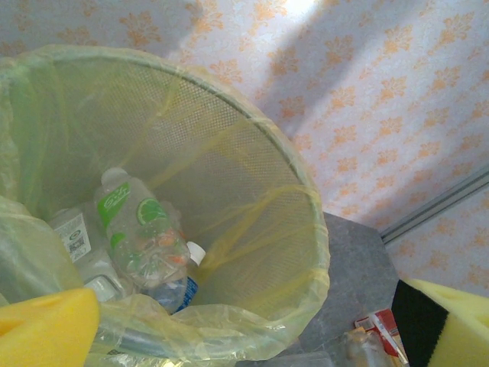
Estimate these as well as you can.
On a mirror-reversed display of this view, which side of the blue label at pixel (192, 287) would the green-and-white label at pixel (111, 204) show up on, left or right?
right
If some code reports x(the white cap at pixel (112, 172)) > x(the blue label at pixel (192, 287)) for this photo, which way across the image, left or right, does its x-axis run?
left
